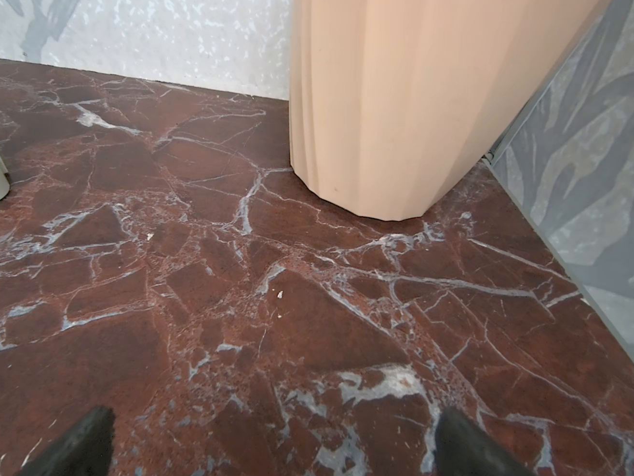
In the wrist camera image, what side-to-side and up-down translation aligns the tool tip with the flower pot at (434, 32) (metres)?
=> right: 0.083 meters, up: 0.100 meters
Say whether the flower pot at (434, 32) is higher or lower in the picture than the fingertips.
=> higher
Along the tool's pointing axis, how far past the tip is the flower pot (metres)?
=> roughly 0.132 meters
